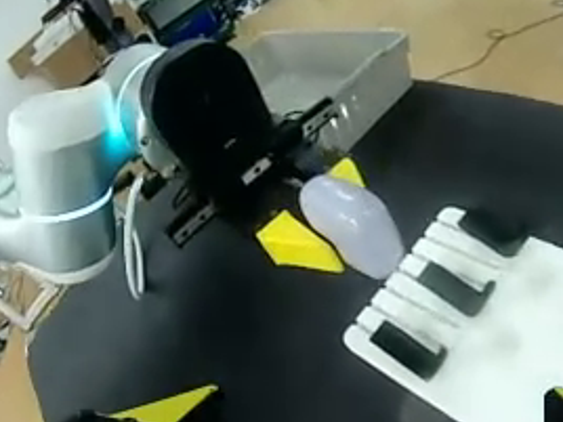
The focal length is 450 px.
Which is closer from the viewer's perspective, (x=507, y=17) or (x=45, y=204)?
(x=45, y=204)

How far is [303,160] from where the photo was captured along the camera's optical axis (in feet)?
0.886

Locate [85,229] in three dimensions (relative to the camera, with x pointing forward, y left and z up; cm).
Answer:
(37.2, 17.8, -1.4)

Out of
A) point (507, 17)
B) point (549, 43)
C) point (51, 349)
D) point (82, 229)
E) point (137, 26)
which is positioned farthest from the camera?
point (137, 26)

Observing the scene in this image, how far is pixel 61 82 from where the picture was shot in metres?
3.054

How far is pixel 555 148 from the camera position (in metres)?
0.376

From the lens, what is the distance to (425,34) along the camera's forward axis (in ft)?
7.472

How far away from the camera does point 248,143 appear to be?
0.287 metres

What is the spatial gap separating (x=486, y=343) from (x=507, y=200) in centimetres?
14.7

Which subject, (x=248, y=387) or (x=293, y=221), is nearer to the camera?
(x=293, y=221)

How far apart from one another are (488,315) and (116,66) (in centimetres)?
38.9

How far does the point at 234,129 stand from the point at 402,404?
22.6cm

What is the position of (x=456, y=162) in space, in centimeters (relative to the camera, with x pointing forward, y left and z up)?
(42.9, -17.7, 5.2)

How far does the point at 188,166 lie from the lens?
0.278 m

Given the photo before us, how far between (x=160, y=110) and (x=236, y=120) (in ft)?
0.168

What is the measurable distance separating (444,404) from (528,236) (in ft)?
0.465

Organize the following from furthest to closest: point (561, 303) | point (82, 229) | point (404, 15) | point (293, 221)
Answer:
1. point (404, 15)
2. point (82, 229)
3. point (561, 303)
4. point (293, 221)

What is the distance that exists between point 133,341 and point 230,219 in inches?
12.20

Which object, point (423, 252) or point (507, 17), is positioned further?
point (507, 17)

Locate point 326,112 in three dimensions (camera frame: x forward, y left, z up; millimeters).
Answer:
(291, -28, 66)

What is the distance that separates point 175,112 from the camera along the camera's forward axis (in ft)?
0.853

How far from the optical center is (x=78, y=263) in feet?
1.242

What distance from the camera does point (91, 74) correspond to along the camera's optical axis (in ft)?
10.386
